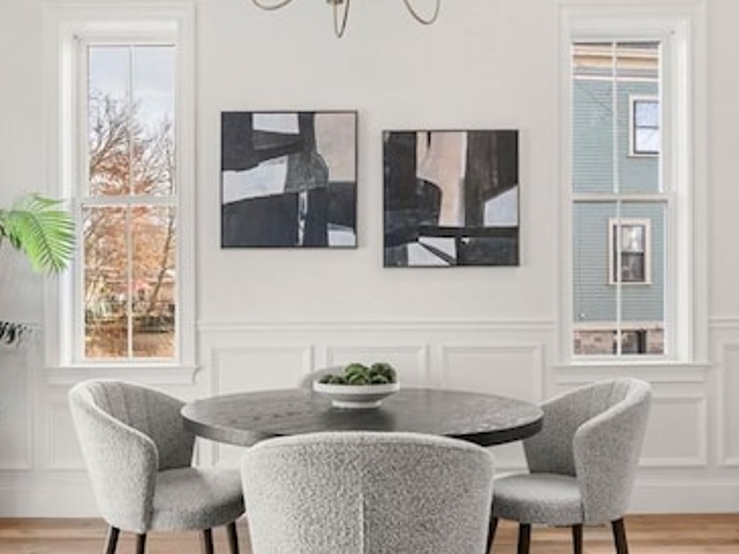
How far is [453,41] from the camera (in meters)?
3.67

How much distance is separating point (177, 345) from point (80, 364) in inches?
21.5

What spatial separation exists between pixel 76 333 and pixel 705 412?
11.1 feet

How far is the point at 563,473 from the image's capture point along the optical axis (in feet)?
8.23

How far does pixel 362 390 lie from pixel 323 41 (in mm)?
2209

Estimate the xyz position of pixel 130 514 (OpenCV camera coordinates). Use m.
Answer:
(-0.72, 0.72, 2.03)

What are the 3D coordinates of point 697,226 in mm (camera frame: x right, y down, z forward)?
(1731, -262, 3597)

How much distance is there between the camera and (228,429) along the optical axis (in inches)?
72.8

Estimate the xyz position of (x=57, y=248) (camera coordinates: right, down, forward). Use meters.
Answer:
(-1.48, -0.13, 3.31)

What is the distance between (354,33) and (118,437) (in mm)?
2496

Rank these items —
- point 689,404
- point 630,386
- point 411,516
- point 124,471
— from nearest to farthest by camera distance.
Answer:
point 411,516 < point 124,471 < point 630,386 < point 689,404

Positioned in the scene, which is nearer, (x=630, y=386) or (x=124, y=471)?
(x=124, y=471)

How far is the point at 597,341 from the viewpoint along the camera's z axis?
367 cm

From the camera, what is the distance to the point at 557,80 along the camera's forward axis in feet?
12.0

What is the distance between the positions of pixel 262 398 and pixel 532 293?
1742 mm

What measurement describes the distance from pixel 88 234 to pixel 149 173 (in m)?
0.47

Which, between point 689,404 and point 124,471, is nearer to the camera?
point 124,471

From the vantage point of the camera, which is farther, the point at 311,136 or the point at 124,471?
the point at 311,136

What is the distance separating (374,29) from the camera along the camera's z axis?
3662 millimetres

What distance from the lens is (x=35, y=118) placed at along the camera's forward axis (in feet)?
12.1

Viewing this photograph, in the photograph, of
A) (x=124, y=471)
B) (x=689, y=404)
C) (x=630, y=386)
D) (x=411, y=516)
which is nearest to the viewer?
(x=411, y=516)

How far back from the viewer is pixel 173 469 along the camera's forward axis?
2539 millimetres

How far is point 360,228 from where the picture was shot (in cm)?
360
